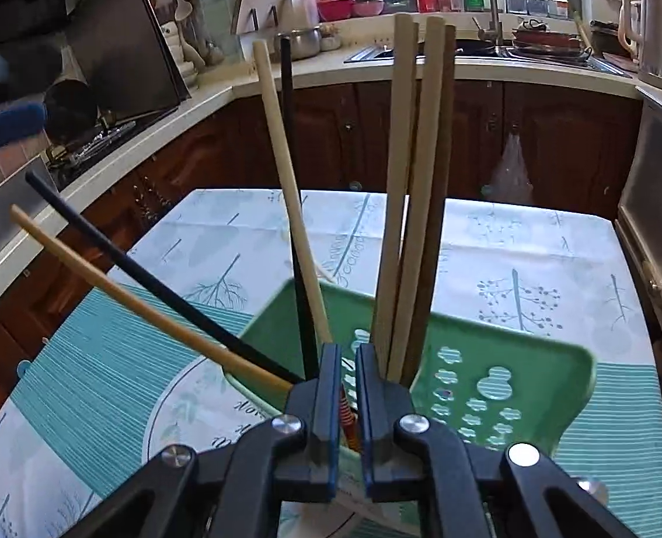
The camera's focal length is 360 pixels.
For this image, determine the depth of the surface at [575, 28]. 825 millimeters
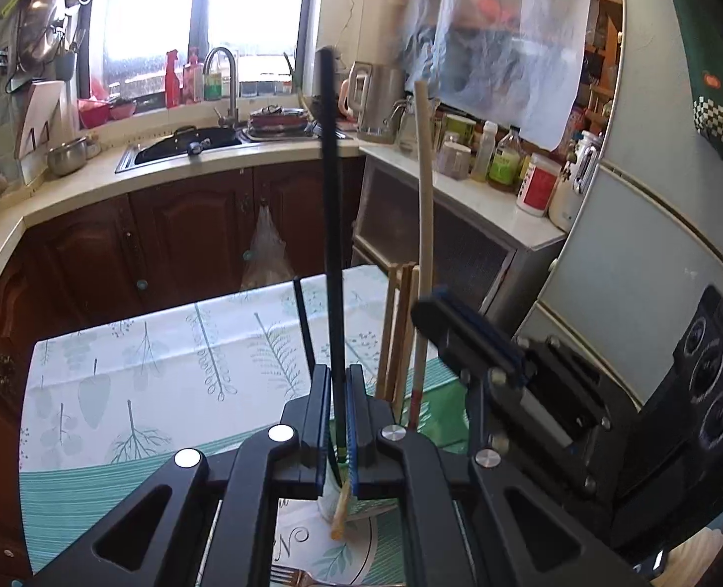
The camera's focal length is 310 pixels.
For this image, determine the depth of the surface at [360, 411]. 93 millimeters
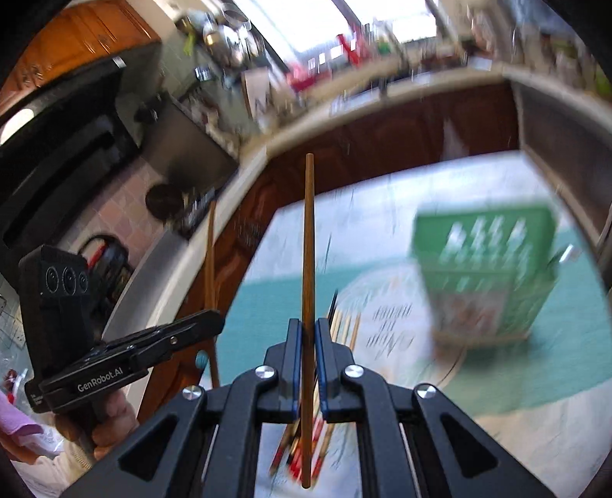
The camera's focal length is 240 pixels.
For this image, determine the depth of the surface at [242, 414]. 53 millimeters
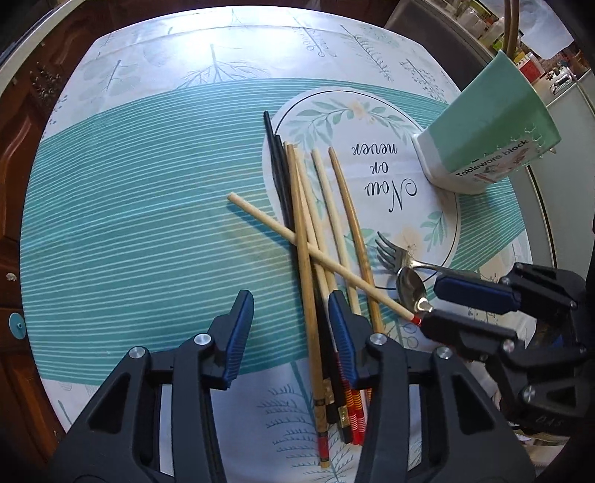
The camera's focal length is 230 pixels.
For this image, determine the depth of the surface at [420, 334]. 143 millimeters
